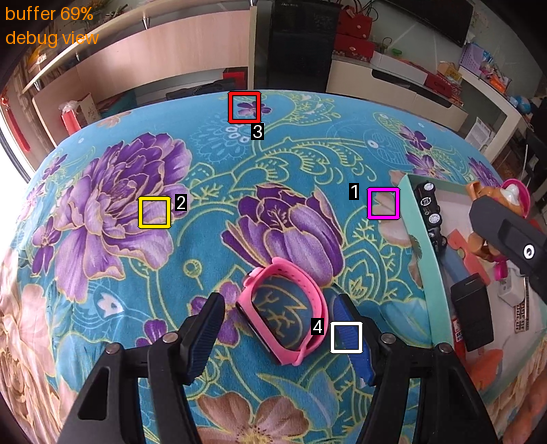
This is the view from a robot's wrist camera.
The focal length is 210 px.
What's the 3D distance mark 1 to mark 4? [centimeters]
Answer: 13.7
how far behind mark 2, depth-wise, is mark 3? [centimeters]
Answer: 7.6
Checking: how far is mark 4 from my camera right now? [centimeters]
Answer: 9.4
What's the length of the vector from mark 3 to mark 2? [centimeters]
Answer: 18.1
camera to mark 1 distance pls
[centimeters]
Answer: 18.0
